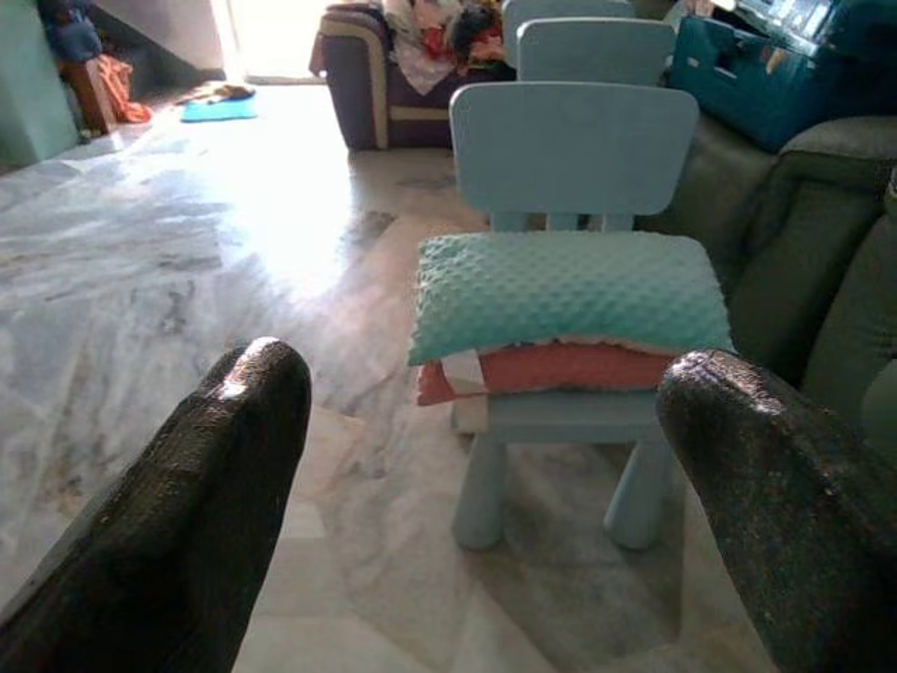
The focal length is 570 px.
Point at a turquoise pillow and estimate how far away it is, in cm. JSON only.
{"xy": [494, 290], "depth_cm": 74.2}
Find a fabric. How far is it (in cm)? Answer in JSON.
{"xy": [555, 365], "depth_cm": 76.1}
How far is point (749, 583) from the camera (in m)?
0.08
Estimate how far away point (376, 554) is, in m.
0.93
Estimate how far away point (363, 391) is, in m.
1.23
